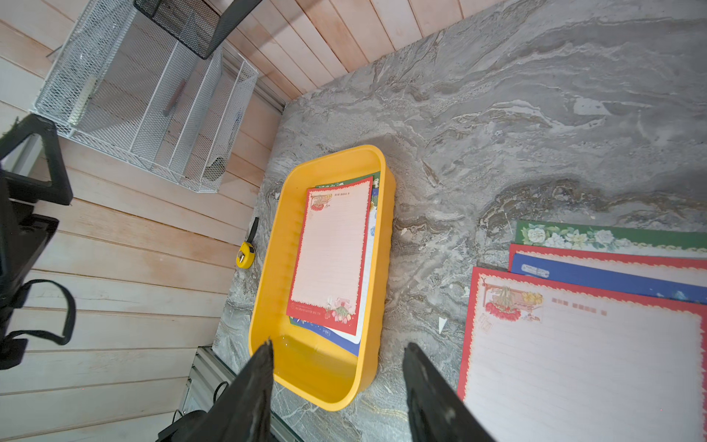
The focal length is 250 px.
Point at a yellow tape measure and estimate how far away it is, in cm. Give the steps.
Location: (246, 253)
Edges: (243, 268), (252, 225)
Size in pixels = sqrt((252 - 243)^2 + (268 - 225)^2) = 44 px
Actual size: about 11.5 cm
Distance from the camera = focal length * actual size / size in pixels = 250 * 11.5 / 44 = 65.3 cm
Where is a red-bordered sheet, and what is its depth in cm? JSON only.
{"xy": [325, 292], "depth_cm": 44.6}
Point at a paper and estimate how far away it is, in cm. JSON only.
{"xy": [583, 364], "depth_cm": 22.9}
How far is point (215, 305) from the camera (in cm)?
70.0
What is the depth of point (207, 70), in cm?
57.3
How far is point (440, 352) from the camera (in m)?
0.308
